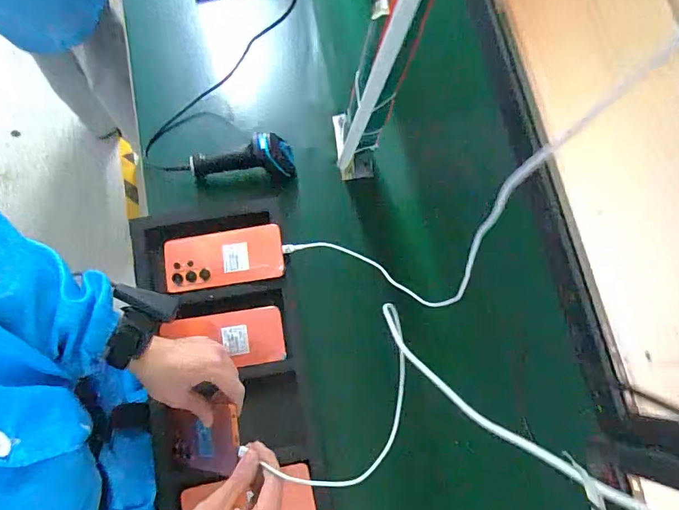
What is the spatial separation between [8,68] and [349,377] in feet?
5.617

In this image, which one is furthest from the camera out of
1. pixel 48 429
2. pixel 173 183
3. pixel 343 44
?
pixel 343 44

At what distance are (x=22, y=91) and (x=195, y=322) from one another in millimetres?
1451

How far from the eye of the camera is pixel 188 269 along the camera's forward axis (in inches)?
24.95

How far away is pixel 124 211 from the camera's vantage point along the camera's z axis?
163.4 cm

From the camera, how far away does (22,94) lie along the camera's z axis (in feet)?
5.024

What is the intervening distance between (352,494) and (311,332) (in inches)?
9.12

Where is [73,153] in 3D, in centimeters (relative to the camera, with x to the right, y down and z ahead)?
(-96.2, -36.3, 156.8)

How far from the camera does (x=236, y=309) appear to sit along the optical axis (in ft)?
2.072

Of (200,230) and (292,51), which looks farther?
(292,51)

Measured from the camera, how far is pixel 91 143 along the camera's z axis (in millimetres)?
1560

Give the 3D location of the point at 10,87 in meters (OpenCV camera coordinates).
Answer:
(-1.159, -0.586, 1.527)

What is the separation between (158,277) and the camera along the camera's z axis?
2.070 ft

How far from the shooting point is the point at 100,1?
3.350 feet

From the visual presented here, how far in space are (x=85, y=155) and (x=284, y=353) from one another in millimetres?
1358

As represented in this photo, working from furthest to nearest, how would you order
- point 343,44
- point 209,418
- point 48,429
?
point 343,44 → point 209,418 → point 48,429

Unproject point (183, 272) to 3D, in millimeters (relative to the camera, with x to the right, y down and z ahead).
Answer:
(-229, 26, 633)

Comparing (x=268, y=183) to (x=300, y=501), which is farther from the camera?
(x=268, y=183)

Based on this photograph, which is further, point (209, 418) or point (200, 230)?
point (200, 230)

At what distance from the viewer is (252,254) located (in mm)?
643

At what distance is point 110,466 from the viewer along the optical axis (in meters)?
0.476

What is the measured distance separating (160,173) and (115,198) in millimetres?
1034

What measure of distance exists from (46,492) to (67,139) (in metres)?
1.561
